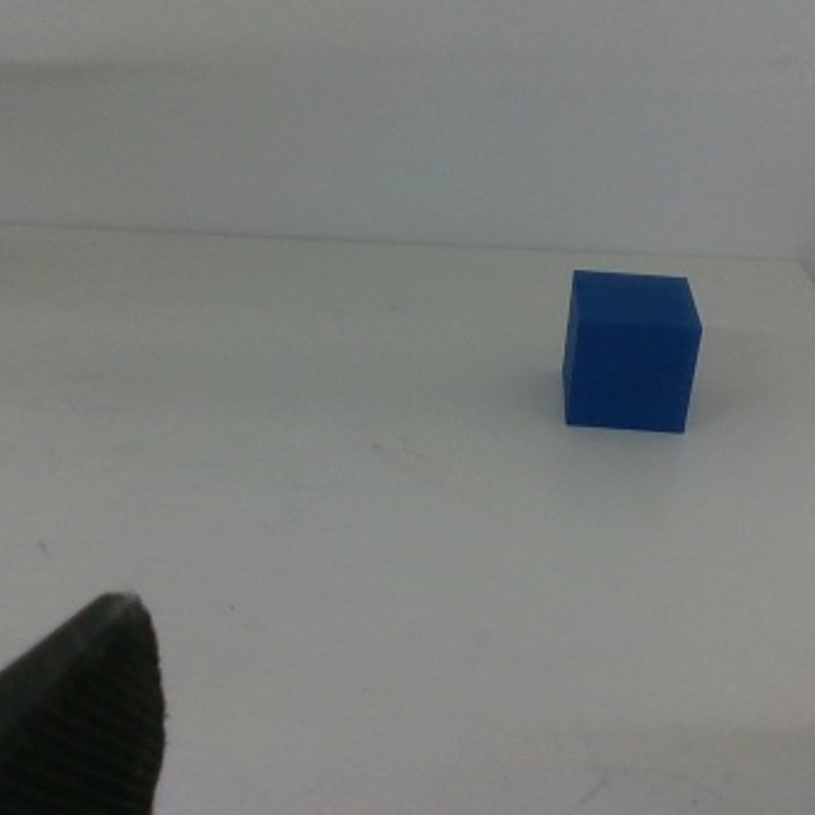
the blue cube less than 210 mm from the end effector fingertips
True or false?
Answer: False.
